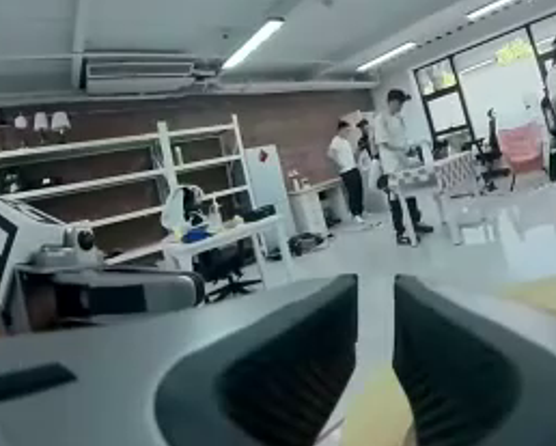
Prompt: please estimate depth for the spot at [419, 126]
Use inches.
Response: 175.8 in, roughly.

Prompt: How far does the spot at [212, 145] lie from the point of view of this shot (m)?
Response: The depth is 4.806 m.

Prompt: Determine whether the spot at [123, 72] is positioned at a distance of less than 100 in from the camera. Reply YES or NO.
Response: NO

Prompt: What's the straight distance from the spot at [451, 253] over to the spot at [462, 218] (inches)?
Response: ~38.3 in

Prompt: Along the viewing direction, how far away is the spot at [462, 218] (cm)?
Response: It's 351.2 cm away.

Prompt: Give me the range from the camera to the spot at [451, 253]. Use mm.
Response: I'd say 2798 mm.

